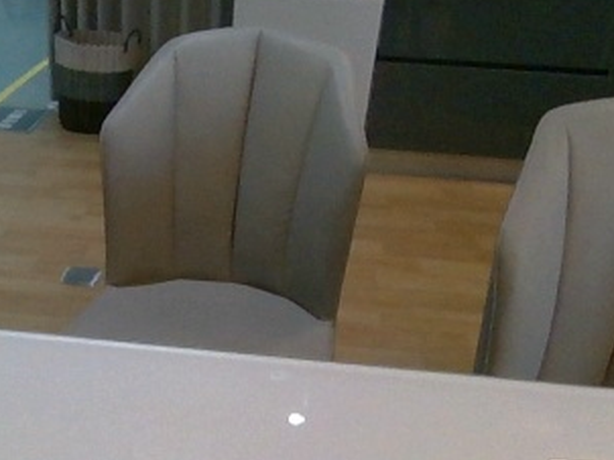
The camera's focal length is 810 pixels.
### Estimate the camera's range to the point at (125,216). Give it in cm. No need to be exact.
I'd estimate 142 cm.

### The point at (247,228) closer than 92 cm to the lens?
Nope.

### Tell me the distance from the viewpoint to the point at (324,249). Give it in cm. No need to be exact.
Maybe 138 cm.

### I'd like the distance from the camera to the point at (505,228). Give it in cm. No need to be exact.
It's about 114 cm away.

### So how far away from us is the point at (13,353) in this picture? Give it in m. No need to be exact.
Around 0.77 m.

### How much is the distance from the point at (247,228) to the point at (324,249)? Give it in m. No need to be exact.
About 0.16 m apart.

